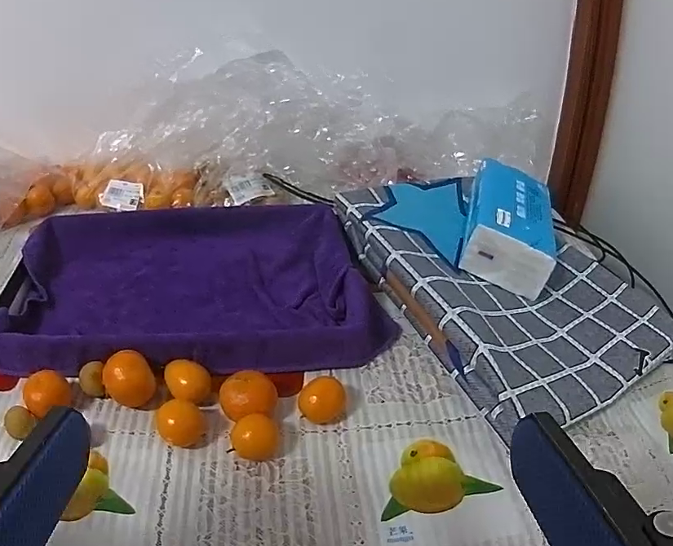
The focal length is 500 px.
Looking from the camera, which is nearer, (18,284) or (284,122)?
(18,284)

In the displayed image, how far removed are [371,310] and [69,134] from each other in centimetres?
51.6

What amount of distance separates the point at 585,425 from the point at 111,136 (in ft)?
2.15

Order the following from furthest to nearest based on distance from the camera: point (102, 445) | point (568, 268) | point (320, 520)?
point (568, 268) → point (102, 445) → point (320, 520)

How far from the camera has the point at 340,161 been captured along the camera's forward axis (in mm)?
640

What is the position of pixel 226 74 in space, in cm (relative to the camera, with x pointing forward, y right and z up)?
(61.7, -14.3, 26.3)

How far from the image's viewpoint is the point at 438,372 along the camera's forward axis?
16.04 inches

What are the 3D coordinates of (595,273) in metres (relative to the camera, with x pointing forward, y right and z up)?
(0.483, 0.275, -0.001)

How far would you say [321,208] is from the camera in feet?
1.80

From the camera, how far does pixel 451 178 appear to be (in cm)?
60.4

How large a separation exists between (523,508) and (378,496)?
10.0cm

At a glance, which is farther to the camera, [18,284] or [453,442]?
[18,284]

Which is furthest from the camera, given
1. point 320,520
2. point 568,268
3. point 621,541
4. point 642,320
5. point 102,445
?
point 568,268

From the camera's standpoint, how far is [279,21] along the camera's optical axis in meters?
0.60

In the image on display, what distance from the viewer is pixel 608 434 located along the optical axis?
353mm

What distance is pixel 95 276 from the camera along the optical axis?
0.48 meters

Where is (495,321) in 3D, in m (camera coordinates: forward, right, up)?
(0.426, 0.140, -0.042)

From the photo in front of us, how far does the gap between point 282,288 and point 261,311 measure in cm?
4.0

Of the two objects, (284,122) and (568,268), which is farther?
(284,122)

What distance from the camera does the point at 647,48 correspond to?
21.23 inches

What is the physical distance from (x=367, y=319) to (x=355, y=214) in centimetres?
13.7

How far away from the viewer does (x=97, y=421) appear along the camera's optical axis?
34.1cm

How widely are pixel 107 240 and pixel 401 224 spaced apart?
1.058 ft
